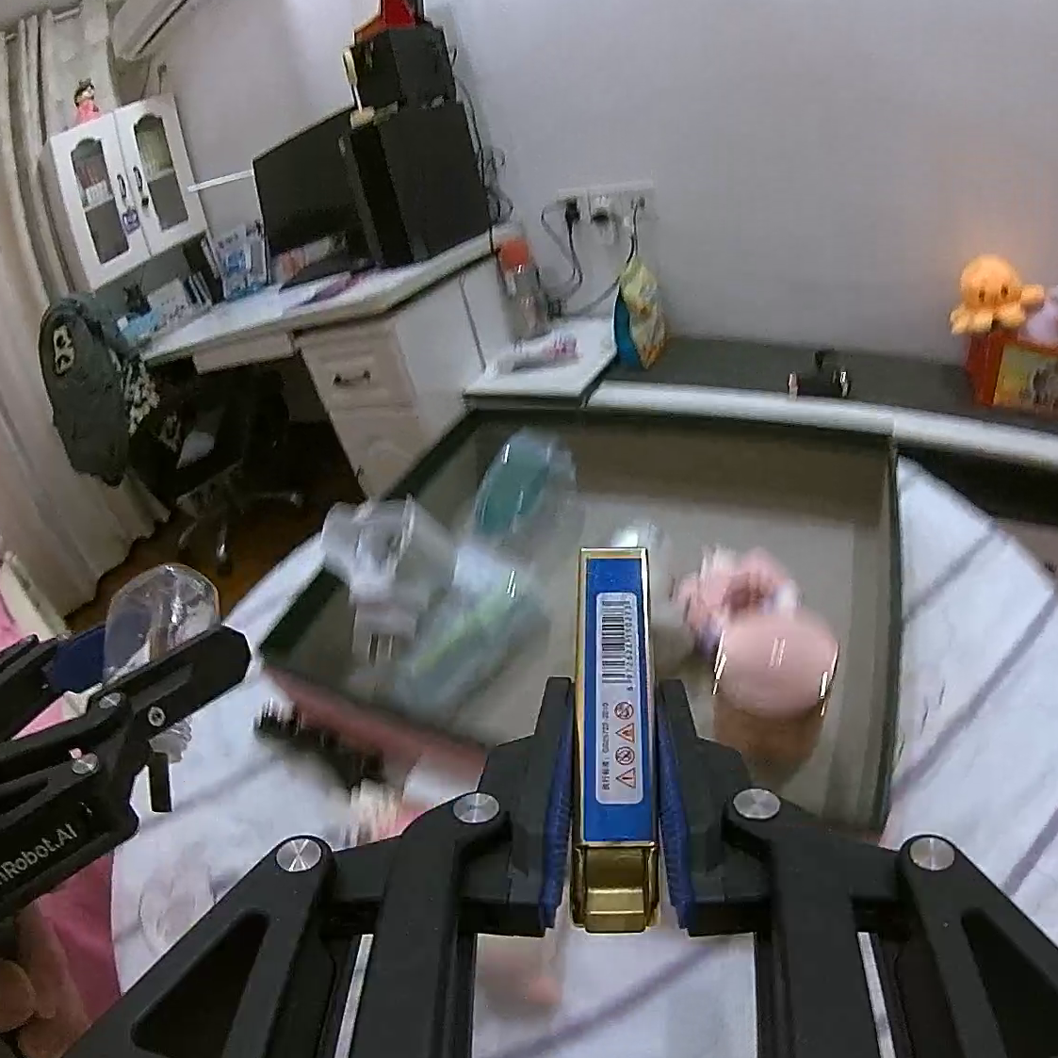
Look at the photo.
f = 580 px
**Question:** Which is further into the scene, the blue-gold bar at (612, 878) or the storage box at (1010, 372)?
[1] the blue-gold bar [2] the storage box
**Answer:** [2]

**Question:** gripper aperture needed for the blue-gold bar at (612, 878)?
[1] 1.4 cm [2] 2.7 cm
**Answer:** [1]

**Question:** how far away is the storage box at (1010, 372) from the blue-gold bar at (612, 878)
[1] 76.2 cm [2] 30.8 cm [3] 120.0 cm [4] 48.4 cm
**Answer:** [3]

